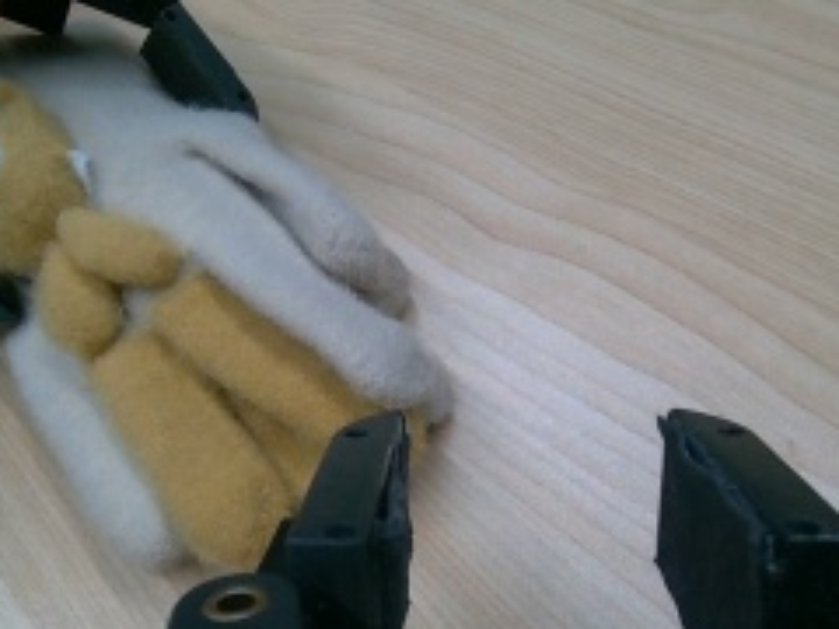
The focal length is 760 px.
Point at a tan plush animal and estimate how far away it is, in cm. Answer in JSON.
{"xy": [218, 403], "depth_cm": 15.9}
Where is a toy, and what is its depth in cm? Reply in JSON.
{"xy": [211, 340], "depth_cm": 16.0}
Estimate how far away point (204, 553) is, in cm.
14.7
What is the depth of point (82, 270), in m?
0.166
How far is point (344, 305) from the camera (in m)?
0.160
